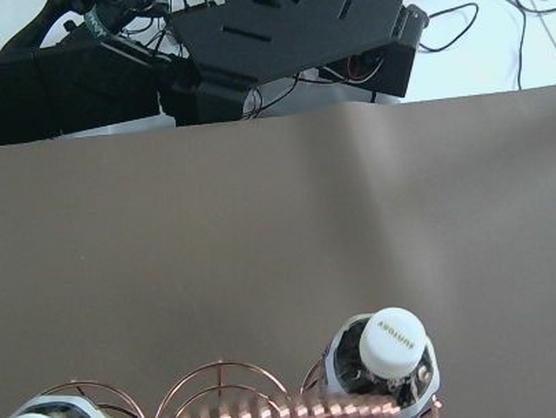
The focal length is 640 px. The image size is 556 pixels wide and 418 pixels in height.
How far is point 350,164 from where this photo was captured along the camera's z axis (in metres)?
0.614

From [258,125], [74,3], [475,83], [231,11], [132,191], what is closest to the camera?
[132,191]

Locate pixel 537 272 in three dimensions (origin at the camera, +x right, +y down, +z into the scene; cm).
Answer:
(23.4, 5.8, 57.0)

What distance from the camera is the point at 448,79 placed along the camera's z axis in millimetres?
820

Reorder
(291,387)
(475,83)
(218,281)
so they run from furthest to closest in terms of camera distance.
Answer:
(475,83) > (218,281) > (291,387)

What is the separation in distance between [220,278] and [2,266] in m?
0.180

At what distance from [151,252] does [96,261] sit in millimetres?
46

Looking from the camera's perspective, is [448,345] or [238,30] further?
[238,30]

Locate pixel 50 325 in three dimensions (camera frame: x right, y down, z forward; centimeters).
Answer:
(-18.1, 9.2, 51.3)

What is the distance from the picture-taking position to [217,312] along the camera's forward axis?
1.735 ft

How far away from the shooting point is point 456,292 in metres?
0.554

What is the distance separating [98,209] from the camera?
57.0cm

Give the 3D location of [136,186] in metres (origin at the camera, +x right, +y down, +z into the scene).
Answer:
(-0.128, -0.021, 0.584)

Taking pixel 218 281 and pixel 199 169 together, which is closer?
pixel 218 281

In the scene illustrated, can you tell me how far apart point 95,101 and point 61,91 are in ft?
0.124

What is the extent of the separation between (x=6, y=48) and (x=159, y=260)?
1.176ft

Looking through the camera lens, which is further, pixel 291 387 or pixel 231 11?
pixel 231 11

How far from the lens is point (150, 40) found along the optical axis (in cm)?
79.9

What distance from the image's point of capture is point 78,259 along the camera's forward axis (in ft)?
1.783

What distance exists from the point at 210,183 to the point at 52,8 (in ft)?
1.040

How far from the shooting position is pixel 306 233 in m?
0.573

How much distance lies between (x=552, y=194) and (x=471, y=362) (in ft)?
0.650

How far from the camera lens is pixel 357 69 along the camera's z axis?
0.753 metres
